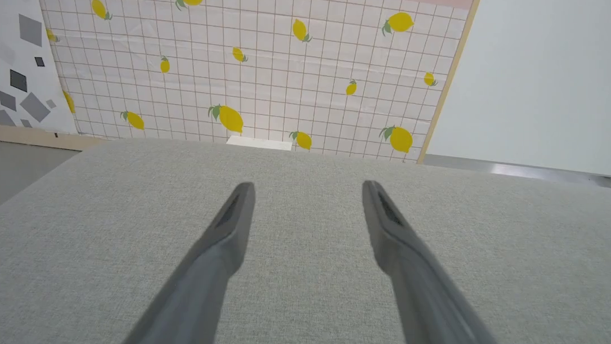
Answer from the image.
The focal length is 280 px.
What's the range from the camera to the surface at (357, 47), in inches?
roughly 31.6 inches
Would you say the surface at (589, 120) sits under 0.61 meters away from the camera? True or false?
false
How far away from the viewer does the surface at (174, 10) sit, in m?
roughly 0.748 meters
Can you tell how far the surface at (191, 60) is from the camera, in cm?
roughly 82.0 centimeters
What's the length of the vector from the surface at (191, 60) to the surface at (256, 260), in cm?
roughly 78.0 centimeters
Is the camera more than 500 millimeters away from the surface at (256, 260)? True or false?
false
